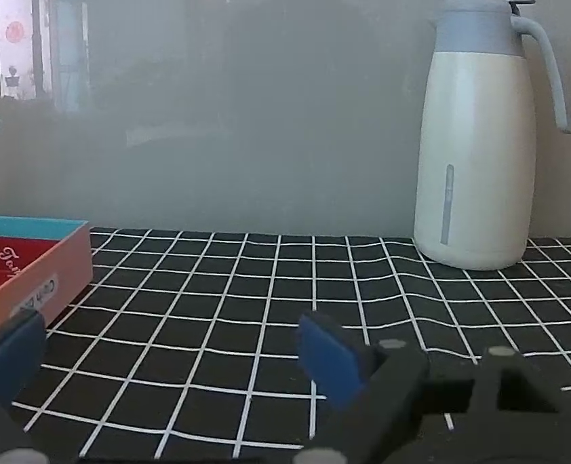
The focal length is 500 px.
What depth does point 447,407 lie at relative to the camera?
89 millimetres

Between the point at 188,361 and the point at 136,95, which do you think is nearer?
the point at 188,361

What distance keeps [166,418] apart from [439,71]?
15.39 inches

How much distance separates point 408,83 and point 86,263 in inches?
15.54

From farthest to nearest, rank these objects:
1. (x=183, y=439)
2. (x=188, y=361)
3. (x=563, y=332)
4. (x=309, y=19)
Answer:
(x=309, y=19), (x=563, y=332), (x=188, y=361), (x=183, y=439)

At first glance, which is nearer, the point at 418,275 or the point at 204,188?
the point at 418,275

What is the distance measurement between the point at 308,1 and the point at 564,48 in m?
0.324

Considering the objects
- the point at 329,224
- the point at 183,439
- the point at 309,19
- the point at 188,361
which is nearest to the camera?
the point at 183,439

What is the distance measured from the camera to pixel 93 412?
0.256 m

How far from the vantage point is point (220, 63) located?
1.829 feet

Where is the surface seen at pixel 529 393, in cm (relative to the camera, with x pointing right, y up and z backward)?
(4.6, -2.9, -8.2)

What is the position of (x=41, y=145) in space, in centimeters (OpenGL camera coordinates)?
(-31.5, 11.2, -59.7)

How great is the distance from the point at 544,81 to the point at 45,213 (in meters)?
0.663

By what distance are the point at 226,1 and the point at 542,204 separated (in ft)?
1.481

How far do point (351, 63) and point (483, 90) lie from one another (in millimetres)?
170

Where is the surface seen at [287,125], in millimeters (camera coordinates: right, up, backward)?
(4, 120, -571)

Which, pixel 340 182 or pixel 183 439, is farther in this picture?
pixel 340 182

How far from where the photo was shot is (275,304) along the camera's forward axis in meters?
0.411

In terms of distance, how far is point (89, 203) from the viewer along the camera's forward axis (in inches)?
24.10

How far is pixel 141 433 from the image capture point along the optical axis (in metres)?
0.245

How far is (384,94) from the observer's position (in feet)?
1.819

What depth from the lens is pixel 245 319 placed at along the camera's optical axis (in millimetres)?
383

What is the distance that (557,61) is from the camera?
528mm
